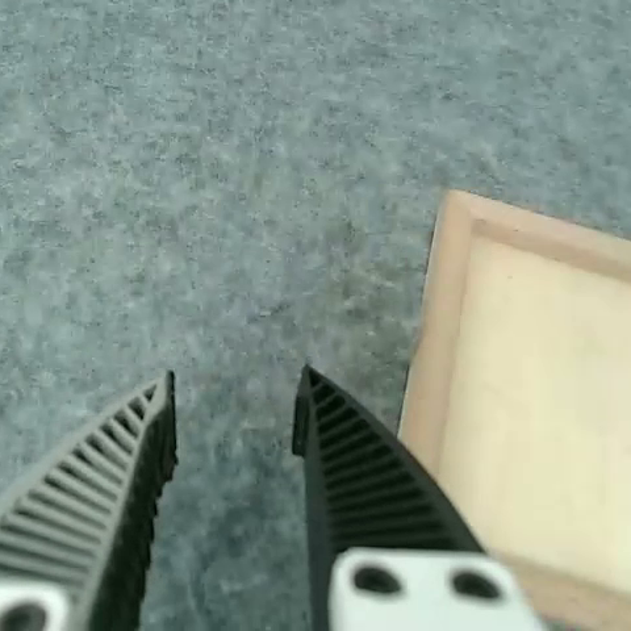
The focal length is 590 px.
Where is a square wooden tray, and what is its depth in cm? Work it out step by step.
Position in the image: (533, 406)
Opposite edges: (530, 212), (530, 598)
Size in pixels = 598 - 212 = 386 px
True size ≈ 11.8 cm
Depth = focal length · true size / size in pixels = 590 · 11.8 / 386 = 18.0 cm
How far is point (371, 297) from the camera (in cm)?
18.8
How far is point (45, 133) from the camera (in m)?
0.204
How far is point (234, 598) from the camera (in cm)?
14.5
